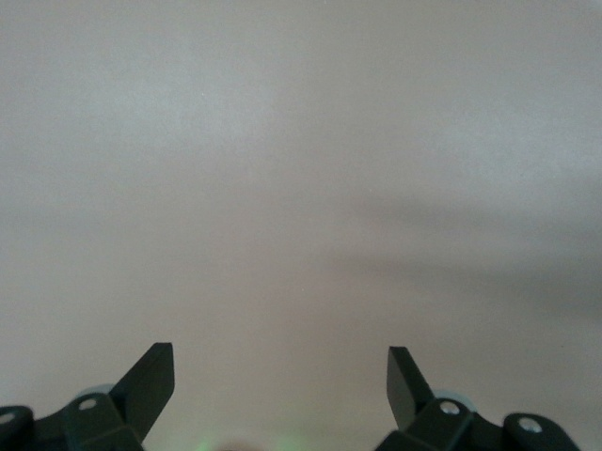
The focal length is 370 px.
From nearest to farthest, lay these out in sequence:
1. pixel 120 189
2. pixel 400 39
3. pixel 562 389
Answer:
pixel 400 39, pixel 120 189, pixel 562 389

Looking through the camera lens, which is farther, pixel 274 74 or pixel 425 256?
pixel 425 256

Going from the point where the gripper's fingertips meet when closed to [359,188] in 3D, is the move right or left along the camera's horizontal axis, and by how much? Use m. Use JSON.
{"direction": "right", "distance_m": 0.098}

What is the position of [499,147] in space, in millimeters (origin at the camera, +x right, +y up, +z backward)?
(302, 126, -557)

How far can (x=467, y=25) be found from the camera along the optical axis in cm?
52.5

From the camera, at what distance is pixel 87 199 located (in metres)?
0.58

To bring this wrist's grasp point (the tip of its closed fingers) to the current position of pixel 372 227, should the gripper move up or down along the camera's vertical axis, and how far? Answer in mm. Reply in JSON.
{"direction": "up", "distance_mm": 65}

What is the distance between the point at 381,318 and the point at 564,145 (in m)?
0.39

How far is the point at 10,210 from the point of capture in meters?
0.59

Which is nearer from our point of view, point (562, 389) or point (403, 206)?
point (403, 206)

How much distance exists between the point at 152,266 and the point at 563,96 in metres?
0.69

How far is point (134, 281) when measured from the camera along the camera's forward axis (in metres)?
0.61

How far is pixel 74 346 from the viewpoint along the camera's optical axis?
631 mm

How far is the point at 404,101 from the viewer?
0.55m

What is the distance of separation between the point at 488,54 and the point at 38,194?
730mm

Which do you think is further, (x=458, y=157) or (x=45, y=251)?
(x=45, y=251)

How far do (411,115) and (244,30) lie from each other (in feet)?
0.91

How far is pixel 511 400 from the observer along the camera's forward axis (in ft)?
2.09

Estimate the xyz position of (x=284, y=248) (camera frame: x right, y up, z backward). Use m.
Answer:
(-0.031, -0.031, -0.593)

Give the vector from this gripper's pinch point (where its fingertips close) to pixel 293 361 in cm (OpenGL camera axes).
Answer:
(-0.7, -16.6, -46.6)

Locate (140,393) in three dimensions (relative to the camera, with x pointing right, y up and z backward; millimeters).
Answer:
(-54, -54, -120)

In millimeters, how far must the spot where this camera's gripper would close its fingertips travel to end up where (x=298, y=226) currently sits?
426

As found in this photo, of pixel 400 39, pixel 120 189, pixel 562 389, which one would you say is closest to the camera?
pixel 400 39

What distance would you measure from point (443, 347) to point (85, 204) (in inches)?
25.20

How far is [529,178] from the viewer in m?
0.56

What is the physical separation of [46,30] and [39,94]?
3.64 inches

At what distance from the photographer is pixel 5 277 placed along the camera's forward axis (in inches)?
23.96
